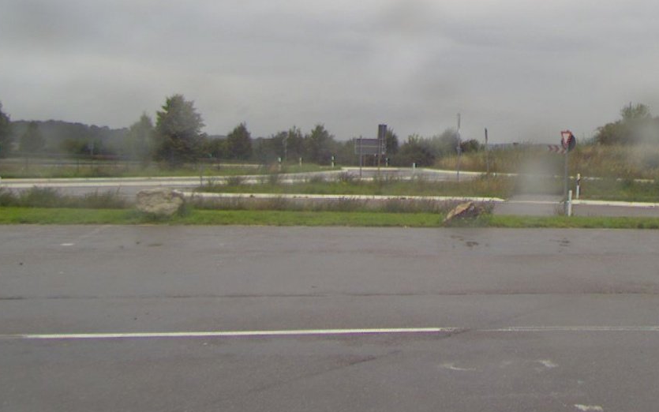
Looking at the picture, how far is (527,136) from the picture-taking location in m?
64.7

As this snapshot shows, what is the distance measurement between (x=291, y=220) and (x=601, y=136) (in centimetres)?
5955

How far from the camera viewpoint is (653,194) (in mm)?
32814

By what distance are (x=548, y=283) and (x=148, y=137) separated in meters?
55.6

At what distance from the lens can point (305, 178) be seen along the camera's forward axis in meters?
37.8

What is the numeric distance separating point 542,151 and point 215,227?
42949mm

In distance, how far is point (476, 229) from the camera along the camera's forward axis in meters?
15.4

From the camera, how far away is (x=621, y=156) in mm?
51056

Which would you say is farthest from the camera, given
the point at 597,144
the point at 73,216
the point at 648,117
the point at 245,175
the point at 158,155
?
the point at 648,117

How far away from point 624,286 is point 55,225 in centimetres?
940

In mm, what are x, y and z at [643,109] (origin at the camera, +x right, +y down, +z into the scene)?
(30287, -8879, 71700)

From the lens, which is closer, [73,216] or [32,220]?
[32,220]

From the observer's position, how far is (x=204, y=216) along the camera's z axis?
49.8 feet

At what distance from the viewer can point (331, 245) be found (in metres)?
11.6

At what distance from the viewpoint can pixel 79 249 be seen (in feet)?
36.2

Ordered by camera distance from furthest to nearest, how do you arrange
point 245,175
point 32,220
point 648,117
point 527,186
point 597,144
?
point 648,117 → point 597,144 → point 245,175 → point 527,186 → point 32,220

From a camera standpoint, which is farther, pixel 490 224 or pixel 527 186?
pixel 527 186

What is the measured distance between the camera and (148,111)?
73.2 m

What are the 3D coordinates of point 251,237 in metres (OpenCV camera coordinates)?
(-1.18, 0.46, 12.34)

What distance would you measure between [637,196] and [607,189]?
4.71 feet

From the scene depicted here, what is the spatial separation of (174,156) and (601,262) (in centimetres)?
5202

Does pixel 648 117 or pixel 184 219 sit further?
pixel 648 117

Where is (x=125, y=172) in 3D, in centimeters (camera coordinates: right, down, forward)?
(-1241, -204, 4962)
